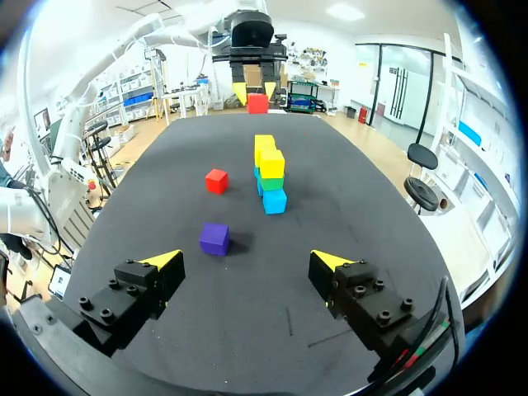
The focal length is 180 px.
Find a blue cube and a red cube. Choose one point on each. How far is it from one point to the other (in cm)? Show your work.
Blue cube: pixel (275, 198), depth ≈ 25.6 cm
Red cube: pixel (217, 179), depth ≈ 29.0 cm
Difference across the image ≈ 9.9 cm
Depth difference = 29.0 - 25.6 = 3.4 cm
Total distance = sqrt(difference across the image^2 + depth difference^2) = sqrt(9.9^2 + 3.4^2) = 10.5 cm
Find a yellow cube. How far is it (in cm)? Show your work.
Position in the image: (272, 160)
Opposite edges: (272, 149), (272, 178)
Span in the image = 178 - 149 = 29 px
True span ≈ 4.0 cm
Distance from the camera = focal length * true span / span in the image = 180 * 4.0 / 29 = 24.8 cm
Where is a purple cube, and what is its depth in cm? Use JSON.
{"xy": [215, 234], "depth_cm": 20.3}
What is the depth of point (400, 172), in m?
1.853
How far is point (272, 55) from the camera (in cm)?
23.8
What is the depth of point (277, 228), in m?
0.249
